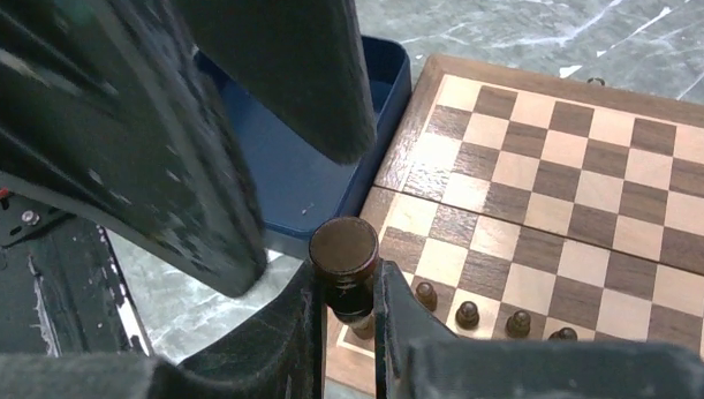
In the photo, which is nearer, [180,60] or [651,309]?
[180,60]

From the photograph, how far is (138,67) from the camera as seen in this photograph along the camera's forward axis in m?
0.07

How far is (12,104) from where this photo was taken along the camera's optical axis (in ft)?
0.26

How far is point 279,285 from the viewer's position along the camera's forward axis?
1.276 feet

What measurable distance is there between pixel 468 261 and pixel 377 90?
0.19 metres

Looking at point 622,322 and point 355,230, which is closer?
point 355,230

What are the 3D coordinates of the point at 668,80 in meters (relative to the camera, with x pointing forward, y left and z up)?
(0.420, -0.276, 0.104)

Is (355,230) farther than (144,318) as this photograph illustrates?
No

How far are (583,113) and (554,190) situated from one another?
7.6 centimetres

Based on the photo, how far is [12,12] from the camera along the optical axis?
0.225 feet

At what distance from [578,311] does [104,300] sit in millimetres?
357

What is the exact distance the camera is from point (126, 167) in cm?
7.8

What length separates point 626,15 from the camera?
18.18 inches

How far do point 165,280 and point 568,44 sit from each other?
16.20 inches

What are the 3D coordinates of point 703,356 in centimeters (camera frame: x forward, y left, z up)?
(29.3, -21.6, -9.7)

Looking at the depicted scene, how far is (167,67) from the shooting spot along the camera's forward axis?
6.6 centimetres

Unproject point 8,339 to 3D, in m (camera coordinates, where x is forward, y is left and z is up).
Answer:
(0.396, 0.266, -0.109)

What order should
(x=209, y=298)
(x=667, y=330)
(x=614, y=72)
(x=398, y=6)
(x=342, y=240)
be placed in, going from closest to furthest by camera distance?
(x=342, y=240), (x=667, y=330), (x=209, y=298), (x=614, y=72), (x=398, y=6)

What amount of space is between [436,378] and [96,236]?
0.46 meters

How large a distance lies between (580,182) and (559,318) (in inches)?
4.15

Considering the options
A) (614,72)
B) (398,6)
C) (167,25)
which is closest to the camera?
(167,25)

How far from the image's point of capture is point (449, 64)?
1.425 feet

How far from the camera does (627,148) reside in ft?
1.21
